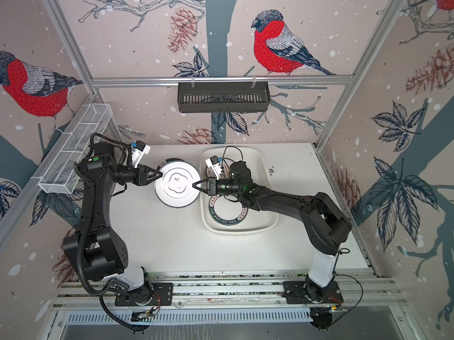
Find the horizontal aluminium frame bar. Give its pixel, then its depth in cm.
(97, 81), 94.1 cm
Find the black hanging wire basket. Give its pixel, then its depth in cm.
(192, 98), 95.5 cm
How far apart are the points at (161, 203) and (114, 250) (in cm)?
33.5
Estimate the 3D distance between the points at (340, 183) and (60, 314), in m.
1.322
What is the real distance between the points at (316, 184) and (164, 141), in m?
0.883
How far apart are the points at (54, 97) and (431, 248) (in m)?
1.348
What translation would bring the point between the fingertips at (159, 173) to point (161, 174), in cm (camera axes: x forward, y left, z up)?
-1.8, -1.1, -0.1
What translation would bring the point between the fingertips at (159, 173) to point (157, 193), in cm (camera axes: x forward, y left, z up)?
-0.2, 0.9, -7.4
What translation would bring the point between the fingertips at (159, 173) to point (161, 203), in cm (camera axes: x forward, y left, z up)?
-0.2, -0.9, -11.0
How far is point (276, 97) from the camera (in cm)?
103.9
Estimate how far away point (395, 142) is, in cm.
72.7
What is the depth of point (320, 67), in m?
0.929
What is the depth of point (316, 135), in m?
1.227
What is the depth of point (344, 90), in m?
0.987
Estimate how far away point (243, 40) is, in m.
0.854
